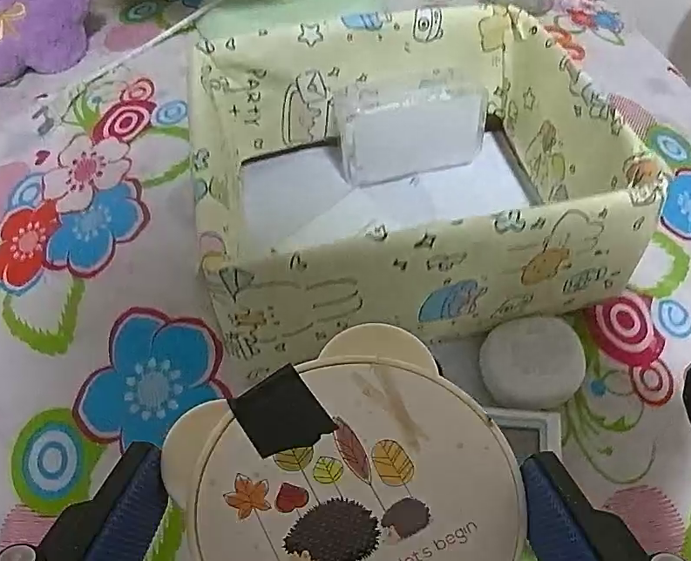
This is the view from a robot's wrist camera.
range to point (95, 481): 22.5 centimeters
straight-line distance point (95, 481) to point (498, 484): 20.1 centimeters
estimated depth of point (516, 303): 23.8 centimeters
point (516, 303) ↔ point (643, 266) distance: 12.3 centimeters
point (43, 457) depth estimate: 23.0 centimeters
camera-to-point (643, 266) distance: 29.6 centimeters
